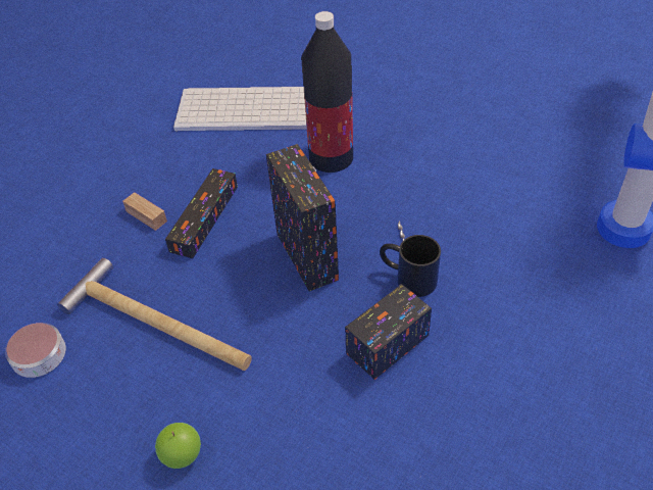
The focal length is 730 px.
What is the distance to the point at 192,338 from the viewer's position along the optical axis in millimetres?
1144

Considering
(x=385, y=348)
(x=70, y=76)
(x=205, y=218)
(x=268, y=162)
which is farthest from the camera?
(x=70, y=76)

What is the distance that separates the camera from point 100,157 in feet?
4.84

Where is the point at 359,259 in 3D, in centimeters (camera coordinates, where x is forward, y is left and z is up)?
(126.8, -5.8, -2.6)

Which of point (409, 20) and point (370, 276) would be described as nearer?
point (370, 276)

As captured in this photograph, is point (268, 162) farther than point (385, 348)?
Yes

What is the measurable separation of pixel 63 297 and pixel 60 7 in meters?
0.99

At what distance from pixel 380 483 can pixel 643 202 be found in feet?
2.06

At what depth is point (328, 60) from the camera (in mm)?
1237

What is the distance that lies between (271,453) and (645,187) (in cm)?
71.9

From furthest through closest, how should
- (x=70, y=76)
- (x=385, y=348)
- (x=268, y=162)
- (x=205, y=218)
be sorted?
(x=70, y=76) → (x=205, y=218) → (x=268, y=162) → (x=385, y=348)

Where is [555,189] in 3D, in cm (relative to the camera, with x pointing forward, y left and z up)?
(136.1, -42.7, 10.4)

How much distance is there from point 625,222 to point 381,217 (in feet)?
1.37

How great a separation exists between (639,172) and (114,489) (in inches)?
36.32

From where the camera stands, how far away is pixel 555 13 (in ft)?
5.76

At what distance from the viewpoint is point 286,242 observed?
126.1cm

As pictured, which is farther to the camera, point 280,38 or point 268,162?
point 280,38

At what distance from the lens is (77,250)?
1309 mm

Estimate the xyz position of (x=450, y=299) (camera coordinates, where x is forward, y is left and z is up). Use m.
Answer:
(1.203, -0.204, -0.090)

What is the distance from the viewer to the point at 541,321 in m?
1.17

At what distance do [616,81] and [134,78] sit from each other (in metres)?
1.06

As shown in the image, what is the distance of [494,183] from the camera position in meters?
1.38

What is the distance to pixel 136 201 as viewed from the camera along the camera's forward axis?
1.34 metres
